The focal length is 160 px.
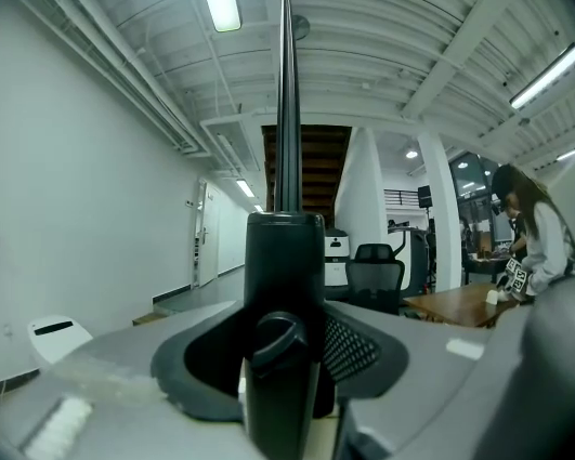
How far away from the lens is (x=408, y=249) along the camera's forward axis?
6.090ft

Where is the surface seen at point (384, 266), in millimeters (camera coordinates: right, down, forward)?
(800, 310, 1251)

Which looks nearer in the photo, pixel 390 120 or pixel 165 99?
pixel 165 99

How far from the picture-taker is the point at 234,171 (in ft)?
9.86

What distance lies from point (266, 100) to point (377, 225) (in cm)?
190.7

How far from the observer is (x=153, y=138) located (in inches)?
58.80

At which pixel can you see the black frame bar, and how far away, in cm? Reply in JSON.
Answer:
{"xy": [286, 262], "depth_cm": 10.1}

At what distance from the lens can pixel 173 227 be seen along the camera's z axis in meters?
2.10

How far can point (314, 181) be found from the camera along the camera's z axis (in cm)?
265.0

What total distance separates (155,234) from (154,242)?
11.4 centimetres

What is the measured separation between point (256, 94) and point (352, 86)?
1071 mm

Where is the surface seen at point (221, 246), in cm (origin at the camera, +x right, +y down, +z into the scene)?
(-152.7, 39.5, 361.8)

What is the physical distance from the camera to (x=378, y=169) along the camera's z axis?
5.536 feet

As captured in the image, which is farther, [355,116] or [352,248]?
[352,248]

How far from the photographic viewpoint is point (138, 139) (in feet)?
4.17

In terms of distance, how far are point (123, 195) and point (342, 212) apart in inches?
116.47

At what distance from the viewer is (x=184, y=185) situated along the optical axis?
7.539 ft
